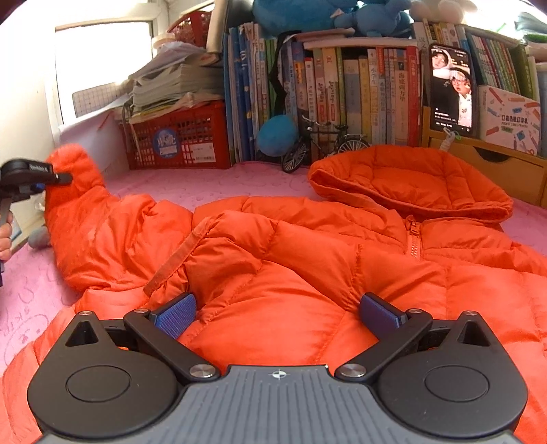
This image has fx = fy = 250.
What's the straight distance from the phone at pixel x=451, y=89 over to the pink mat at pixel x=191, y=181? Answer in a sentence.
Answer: The phone at pixel x=451, y=89 and the pink mat at pixel x=191, y=181 sit about 19.1 in from each other.
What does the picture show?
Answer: A puffy garment is spread out in front of a row of books, with plush toys, a basket and a small model bicycle behind it, and black gripper fingers in the foreground.
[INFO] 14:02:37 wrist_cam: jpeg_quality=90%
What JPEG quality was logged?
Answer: 90%
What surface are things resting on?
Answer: They are resting on a pink surface.
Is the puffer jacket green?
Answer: No, the puffer jacket is orange-red.
